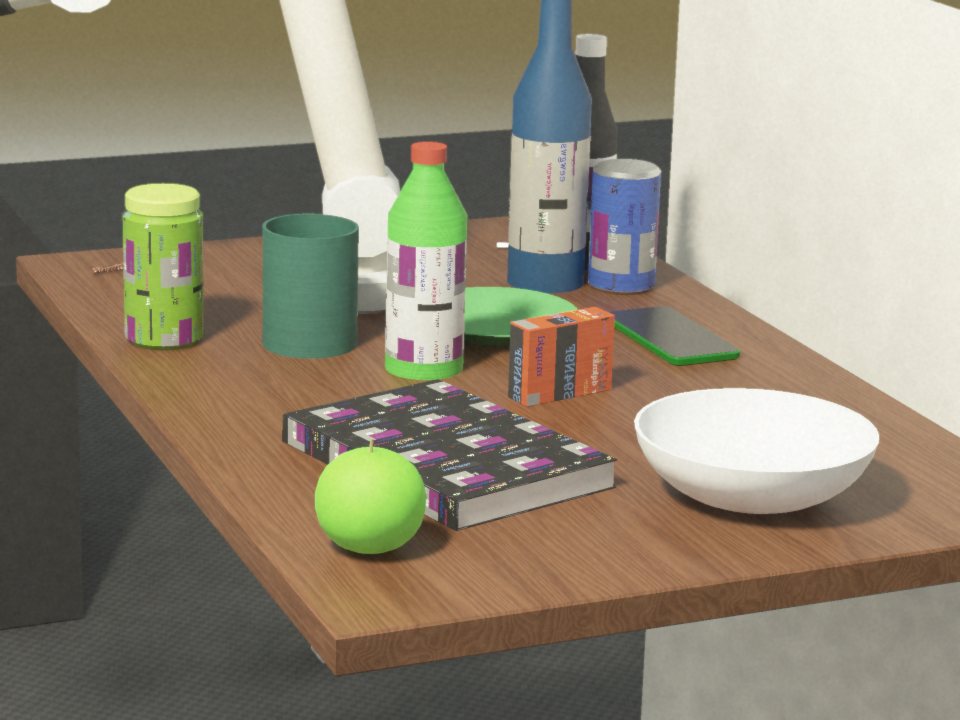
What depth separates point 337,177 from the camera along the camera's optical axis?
2.333 m

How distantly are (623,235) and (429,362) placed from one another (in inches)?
12.81

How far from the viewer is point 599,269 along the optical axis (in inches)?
95.83

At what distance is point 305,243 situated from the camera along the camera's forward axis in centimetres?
219.0

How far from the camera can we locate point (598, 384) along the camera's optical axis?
215.5cm

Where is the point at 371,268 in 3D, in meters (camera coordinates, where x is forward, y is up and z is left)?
(2.359, 0.086, 0.102)

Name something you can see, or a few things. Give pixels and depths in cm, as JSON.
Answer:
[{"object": "bowl", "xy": [755, 444], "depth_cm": 199.9}, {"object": "bottle", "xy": [426, 272], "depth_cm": 214.7}]

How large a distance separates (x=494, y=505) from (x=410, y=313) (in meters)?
0.333

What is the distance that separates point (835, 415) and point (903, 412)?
0.173 meters

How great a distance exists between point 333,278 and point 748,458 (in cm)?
43.2

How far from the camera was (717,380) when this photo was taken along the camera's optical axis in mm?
2199

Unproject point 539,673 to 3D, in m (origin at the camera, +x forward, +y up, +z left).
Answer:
(3.757, -0.471, -0.089)

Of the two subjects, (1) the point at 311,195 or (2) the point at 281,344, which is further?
(1) the point at 311,195

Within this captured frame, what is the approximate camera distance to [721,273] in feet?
8.825

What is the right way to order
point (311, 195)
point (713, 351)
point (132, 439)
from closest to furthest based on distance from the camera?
point (713, 351), point (132, 439), point (311, 195)

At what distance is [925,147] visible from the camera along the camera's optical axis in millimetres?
2295

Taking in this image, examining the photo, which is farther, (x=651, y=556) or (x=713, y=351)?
(x=713, y=351)

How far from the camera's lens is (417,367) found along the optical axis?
85.61 inches
